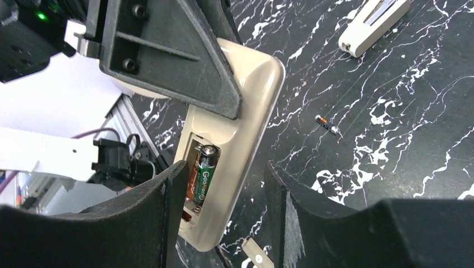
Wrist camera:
> How much do the fingers need to go left or right to get in line with the green battery at column 204, row 172 in cm?
Left by 1.1 centimeters
> Am I, at my fingertips, closer than 10 centimeters to the beige remote control at column 249, row 106?
Yes
> Quick one: depth of the green battery at column 204, row 172 in cm?
13.7 centimeters
